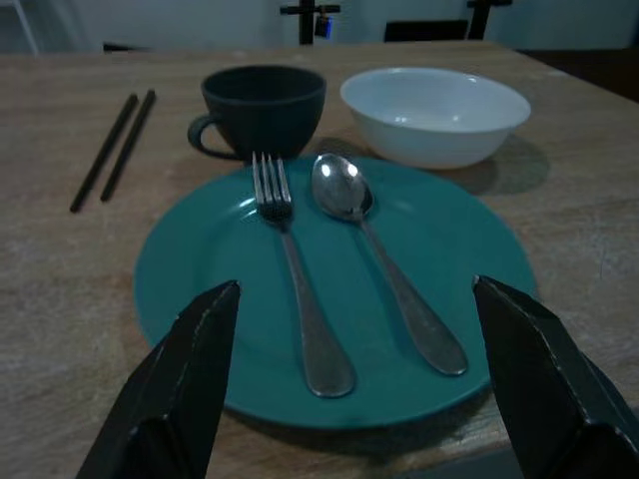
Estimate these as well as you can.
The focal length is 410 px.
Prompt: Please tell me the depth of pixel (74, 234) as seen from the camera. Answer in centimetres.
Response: Somewhere near 26.5cm.

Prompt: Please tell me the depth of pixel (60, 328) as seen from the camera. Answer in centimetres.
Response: Somewhere near 20.4cm.

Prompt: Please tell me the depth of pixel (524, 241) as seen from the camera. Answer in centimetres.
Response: Somewhere near 26.7cm.

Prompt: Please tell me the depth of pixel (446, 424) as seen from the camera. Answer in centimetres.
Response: Somewhere near 17.1cm.

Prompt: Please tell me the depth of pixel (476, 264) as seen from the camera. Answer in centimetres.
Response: Somewhere near 23.2cm.

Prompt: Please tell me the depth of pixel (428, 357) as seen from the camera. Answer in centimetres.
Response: Somewhere near 18.1cm.

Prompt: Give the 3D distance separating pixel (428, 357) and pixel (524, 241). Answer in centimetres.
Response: Around 13.2cm, point to point.

